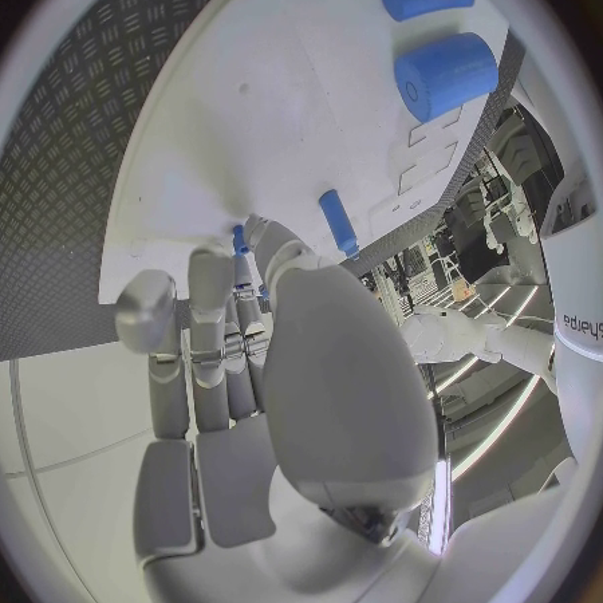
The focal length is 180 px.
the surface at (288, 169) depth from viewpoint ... 0.111 m
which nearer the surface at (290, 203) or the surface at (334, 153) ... the surface at (334, 153)
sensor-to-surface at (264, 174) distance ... 0.106 m
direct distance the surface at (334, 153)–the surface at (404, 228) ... 0.332 m
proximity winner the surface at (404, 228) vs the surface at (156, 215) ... the surface at (156, 215)
